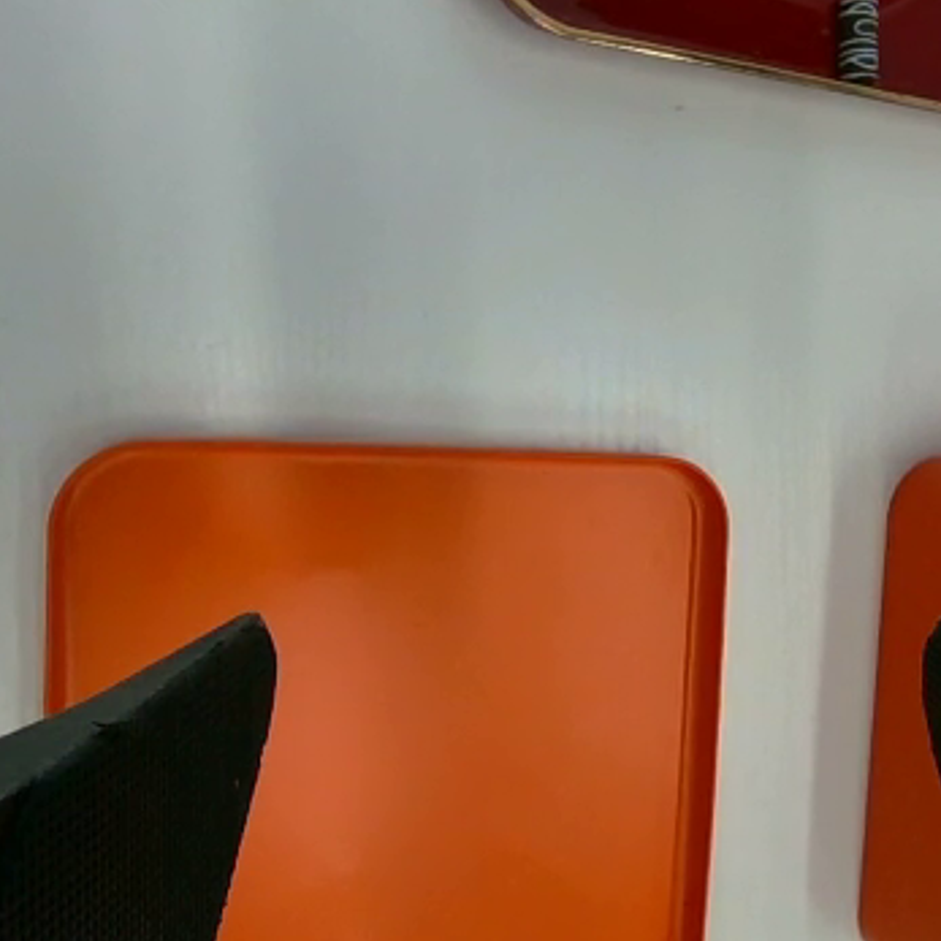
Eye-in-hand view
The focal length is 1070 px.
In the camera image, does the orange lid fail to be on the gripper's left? no
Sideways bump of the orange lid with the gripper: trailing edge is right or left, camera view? right
